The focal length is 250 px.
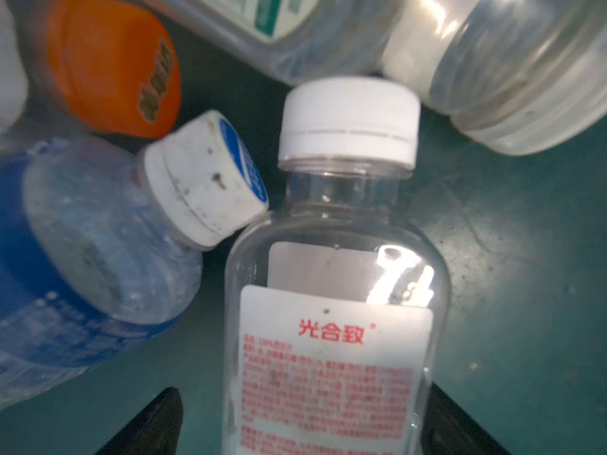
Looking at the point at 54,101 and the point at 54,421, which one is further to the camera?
the point at 54,421

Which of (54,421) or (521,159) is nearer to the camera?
(521,159)

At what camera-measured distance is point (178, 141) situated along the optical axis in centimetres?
6.6

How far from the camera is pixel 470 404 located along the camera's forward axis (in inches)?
4.76

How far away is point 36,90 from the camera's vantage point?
66 mm

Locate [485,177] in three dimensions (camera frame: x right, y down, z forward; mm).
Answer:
(71, -18, 105)

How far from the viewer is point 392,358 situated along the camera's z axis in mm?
67

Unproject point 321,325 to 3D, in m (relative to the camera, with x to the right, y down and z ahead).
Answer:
(0.005, 0.024, 0.066)

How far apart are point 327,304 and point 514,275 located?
9.4 centimetres

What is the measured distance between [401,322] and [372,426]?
0.030 m

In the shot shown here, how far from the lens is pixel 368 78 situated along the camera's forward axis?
0.207 ft

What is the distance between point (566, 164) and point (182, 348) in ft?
0.593

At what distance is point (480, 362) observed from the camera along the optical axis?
4.61 inches

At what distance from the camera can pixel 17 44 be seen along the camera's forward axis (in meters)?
0.061

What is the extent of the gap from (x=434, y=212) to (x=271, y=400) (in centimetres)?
9.0

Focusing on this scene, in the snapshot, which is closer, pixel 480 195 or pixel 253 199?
pixel 253 199

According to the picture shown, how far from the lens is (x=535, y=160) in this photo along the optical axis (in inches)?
4.07

